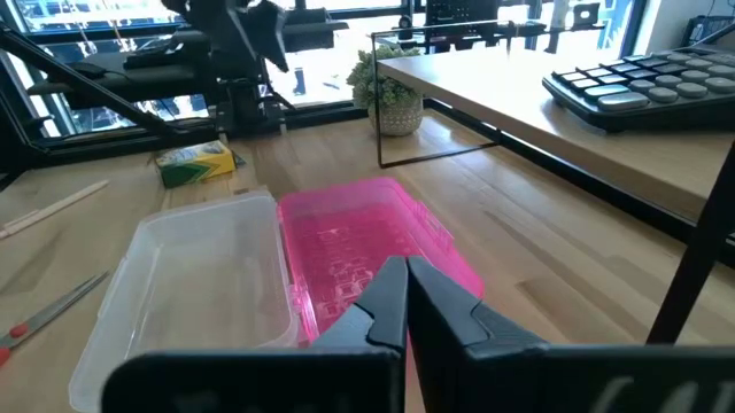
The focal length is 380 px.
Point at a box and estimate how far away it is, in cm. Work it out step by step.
Location: (190, 164)
Edges: (161, 171), (231, 153)
Apparent size = √((231 − 161)² + (171 − 153)²) = 72 px
True size ≈ 9.3 cm
Depth = focal length × true size / apparent size = 380 × 9.3 / 72 = 49.1 cm
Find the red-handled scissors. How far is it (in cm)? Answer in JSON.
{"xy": [21, 332], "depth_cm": 29.0}
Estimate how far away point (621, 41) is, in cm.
273.4
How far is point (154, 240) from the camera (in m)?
0.371
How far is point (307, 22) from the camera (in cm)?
100.7
